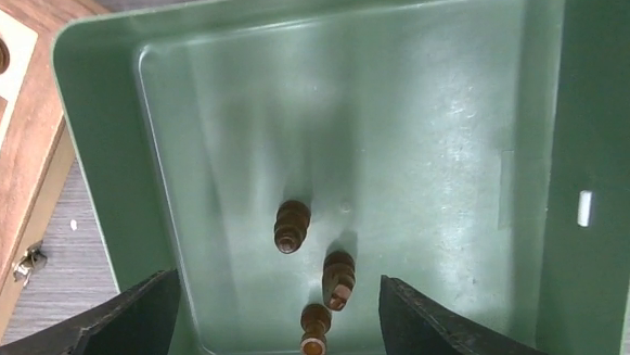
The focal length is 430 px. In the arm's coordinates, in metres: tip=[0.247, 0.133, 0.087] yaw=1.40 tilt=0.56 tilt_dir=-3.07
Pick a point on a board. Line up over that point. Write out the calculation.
Board: pixel (21, 159)
Spot straight below the gripper: (289, 251)
Offset right in the picture ≈ -0.131 m
Offset up in the picture ≈ 0.033 m
Picture right, in the arm's axes = (cos(yaw), sin(yaw)) = (cos(1.40), sin(1.40)) = (0.170, 0.985)
Picture up, in the arm's axes = (-sin(yaw), cos(yaw)) = (-0.985, 0.170)
Move = offset right · picture right + offset up · picture up = -0.131 · (0.170, 0.985) + 0.033 · (-0.985, 0.170) = (-0.055, -0.123) m
Target = tip + move = (0.247, 0.133) + (-0.055, -0.123) = (0.192, 0.010) m
Length of the move = √((-0.055)² + (-0.123)²) = 0.135 m
Lined up already (within 0.02 m)? 0.135 ≥ 0.02, so no
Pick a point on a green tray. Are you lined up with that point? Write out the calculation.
Green tray: pixel (442, 113)
Spot straight below the gripper: (289, 251)
Offset right in the picture ≈ 0.064 m
Offset up in the picture ≈ 0.056 m
Picture right, in the arm's axes = (cos(yaw), sin(yaw)) = (cos(1.40), sin(1.40)) = (0.170, 0.985)
Picture up, in the arm's axes = (-sin(yaw), cos(yaw)) = (-0.985, 0.170)
Move = offset right · picture right + offset up · picture up = 0.064 · (0.170, 0.985) + 0.056 · (-0.985, 0.170) = (-0.044, 0.073) m
Target = tip + move = (0.247, 0.133) + (-0.044, 0.073) = (0.203, 0.206) m
Length of the move = √((-0.044)² + 0.073²) = 0.085 m
Lined up (within 0.02 m)? 0.085 ≥ 0.02, so no
